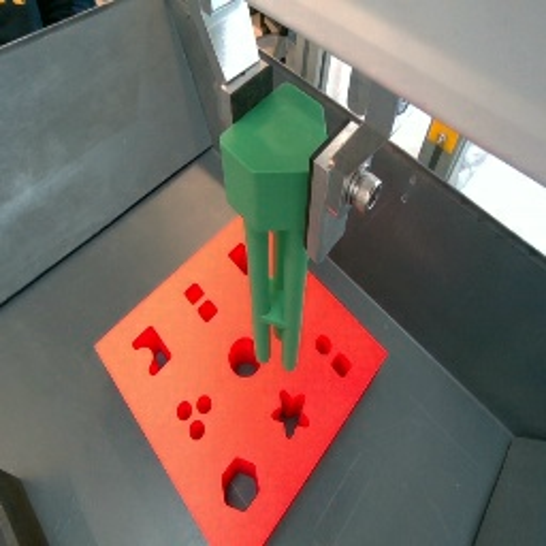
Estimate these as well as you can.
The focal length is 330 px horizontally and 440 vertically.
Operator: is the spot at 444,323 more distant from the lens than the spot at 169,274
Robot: No.
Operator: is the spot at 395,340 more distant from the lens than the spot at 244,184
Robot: Yes.
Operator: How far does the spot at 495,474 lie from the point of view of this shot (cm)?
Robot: 36.4
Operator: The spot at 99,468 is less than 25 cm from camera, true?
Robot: No.
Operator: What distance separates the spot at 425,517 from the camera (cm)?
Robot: 34.2
